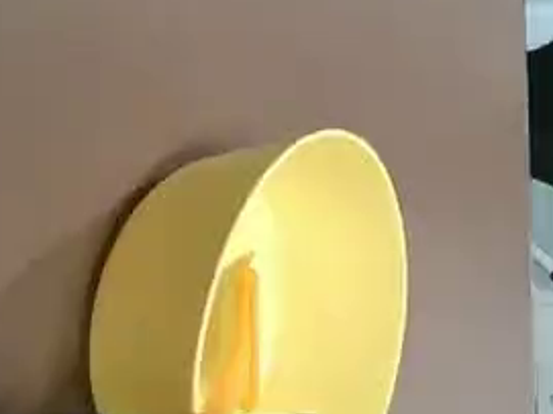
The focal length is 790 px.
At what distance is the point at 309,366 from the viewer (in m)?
0.270

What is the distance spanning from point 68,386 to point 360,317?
0.352 ft

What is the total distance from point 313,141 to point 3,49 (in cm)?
8.2

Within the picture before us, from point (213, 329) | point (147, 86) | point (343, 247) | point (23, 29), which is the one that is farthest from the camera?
point (343, 247)

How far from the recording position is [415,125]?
389mm

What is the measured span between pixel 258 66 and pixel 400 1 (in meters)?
0.125

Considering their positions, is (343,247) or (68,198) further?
(343,247)

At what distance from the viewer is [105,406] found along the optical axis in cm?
20.1

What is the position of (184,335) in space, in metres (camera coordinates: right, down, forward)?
(-0.021, 0.029, 0.175)

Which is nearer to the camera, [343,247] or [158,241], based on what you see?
[158,241]

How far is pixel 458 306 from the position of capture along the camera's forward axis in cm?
47.3

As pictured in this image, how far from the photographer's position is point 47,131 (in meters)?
0.188

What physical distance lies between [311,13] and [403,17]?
0.286ft

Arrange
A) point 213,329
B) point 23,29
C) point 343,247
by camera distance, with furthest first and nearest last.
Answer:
point 343,247
point 213,329
point 23,29

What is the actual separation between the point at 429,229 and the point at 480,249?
0.307ft

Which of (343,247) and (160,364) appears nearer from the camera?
(160,364)

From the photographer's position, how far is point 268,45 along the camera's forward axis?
26.9 cm

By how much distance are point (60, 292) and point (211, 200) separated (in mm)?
45

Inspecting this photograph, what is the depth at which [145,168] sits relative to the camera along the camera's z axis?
22.0 centimetres

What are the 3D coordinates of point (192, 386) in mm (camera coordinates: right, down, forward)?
(-18, 39, 173)

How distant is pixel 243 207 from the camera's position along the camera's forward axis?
0.594 feet

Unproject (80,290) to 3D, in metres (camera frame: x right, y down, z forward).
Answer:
(-0.051, 0.022, 0.202)

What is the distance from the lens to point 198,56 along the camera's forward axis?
0.777 ft
